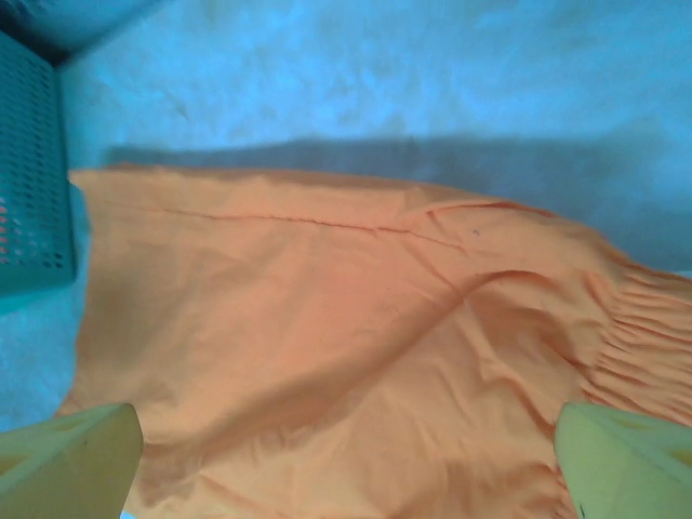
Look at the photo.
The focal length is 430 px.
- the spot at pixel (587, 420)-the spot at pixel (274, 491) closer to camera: spot at pixel (587, 420)
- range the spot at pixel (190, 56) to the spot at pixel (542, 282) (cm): 36.2
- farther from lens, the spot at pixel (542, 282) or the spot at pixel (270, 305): spot at pixel (270, 305)
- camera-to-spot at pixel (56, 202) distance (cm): 47.5
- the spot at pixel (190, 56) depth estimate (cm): 38.6
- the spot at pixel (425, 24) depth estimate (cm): 26.3
